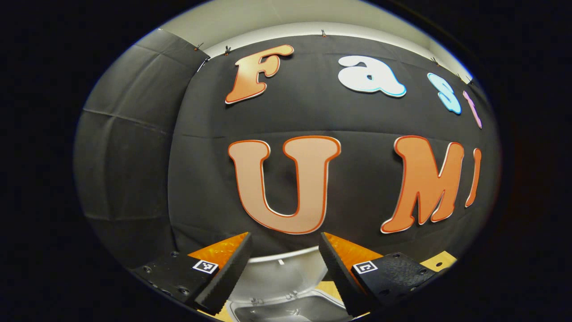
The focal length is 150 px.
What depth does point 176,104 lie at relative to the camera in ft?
1.631

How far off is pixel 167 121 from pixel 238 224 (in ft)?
1.943

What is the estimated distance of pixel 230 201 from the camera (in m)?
0.460

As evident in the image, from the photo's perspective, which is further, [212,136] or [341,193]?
[212,136]

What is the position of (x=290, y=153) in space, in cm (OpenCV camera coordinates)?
(1.5, -2.9, 36.8)

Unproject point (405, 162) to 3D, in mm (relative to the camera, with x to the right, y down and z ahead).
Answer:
(332, -1, 292)

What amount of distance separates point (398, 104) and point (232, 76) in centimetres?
68.6

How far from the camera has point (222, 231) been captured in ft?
1.480

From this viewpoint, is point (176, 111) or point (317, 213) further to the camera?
point (176, 111)

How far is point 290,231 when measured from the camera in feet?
1.269

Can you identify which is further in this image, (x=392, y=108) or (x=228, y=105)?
(x=228, y=105)

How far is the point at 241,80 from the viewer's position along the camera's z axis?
495 millimetres

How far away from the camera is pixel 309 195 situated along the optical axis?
0.364 m

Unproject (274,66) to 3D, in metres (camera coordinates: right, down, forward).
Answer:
(-0.043, -0.445, 0.457)

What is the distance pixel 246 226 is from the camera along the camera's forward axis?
440 millimetres

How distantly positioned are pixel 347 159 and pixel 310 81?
0.318 m

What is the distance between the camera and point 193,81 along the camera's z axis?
0.546 m

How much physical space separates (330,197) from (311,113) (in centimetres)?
27.3

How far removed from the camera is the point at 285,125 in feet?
1.342

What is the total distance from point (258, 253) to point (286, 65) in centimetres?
83.5

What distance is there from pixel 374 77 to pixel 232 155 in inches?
23.09
